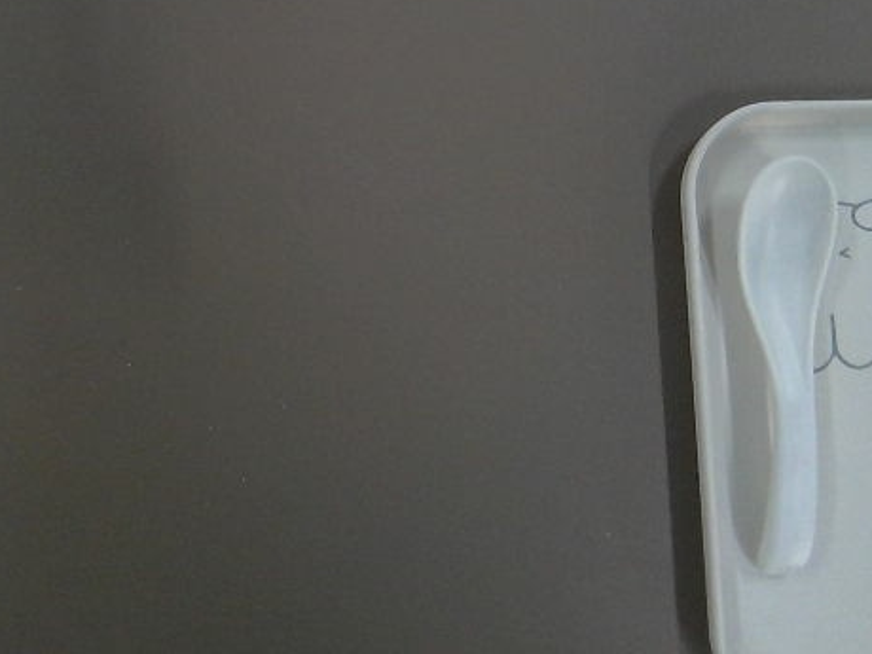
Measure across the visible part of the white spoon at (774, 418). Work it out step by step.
Physical size: about 14.5 cm
Opposite edges: (764, 571), (792, 158)
Size in the image = sqrt((792 - 764)^2 + (571 - 158)^2) = 414 px
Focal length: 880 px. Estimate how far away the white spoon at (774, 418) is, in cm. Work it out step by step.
Depth = focal length * physical size / size in the image = 880 * 14.5 / 414 = 30.8 cm
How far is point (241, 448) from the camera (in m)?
0.30
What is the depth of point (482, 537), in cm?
31.0
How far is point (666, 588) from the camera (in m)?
0.31
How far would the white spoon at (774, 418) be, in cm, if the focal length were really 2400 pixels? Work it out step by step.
Depth = focal length * physical size / size in the image = 2400 * 14.5 / 414 = 84.1 cm
